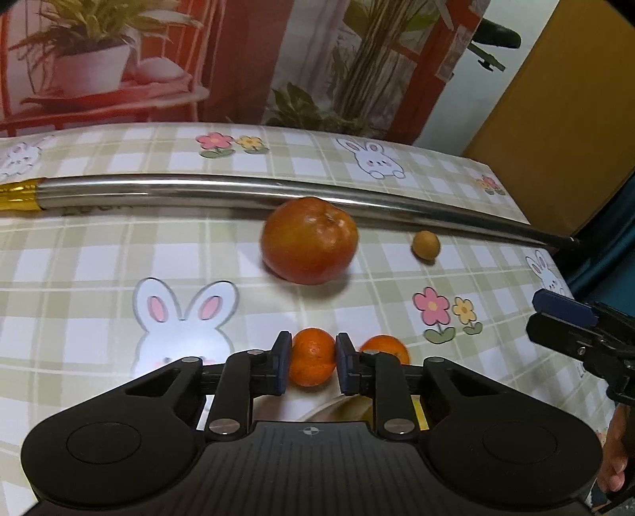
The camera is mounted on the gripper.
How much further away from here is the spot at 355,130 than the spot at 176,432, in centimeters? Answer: The spot at 355,130 is 54 cm farther back.
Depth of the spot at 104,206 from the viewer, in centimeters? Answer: 20 cm.
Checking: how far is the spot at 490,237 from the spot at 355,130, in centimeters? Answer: Looks like 38 cm.
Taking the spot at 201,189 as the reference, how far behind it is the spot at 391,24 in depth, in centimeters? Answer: 17 cm farther.
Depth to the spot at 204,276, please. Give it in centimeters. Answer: 20 cm or so.
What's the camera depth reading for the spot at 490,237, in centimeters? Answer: About 34 cm from the camera.
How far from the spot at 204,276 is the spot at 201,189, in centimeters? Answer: Roughly 7 cm in a straight line.
